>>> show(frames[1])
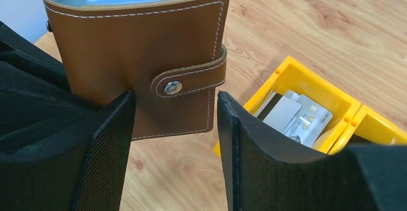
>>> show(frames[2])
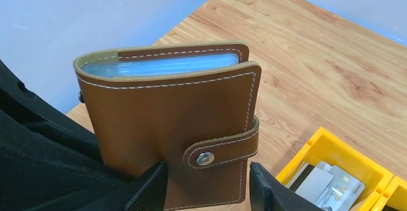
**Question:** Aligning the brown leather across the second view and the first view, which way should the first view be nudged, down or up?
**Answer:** down

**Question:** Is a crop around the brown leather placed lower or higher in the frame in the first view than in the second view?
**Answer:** higher

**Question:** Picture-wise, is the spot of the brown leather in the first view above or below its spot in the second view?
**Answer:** above

